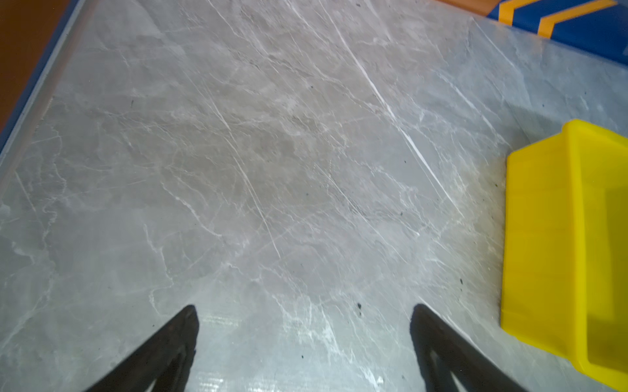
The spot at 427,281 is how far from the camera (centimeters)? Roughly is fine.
Approx. 26 cm
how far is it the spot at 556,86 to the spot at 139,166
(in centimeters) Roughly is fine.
Approx. 62 cm
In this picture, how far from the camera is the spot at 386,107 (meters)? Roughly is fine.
Approx. 0.30 m
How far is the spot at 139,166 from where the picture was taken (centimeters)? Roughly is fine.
Approx. 24 cm
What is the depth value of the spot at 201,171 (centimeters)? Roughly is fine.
Approx. 25 cm
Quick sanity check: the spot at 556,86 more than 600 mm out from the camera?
No
